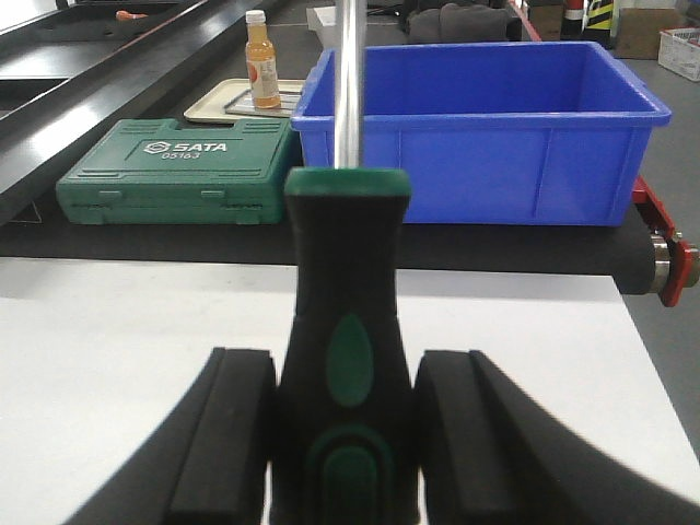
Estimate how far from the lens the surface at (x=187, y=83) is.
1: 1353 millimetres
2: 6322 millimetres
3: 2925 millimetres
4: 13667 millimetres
1
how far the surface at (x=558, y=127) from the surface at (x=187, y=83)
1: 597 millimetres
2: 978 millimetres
2
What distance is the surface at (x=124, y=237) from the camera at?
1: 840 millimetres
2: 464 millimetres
1
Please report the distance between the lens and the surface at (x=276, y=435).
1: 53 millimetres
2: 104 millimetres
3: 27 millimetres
2
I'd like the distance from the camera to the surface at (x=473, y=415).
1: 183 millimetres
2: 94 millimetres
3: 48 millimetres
2
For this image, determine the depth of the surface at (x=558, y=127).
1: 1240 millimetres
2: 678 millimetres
2
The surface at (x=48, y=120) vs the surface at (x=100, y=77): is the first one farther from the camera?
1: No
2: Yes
1
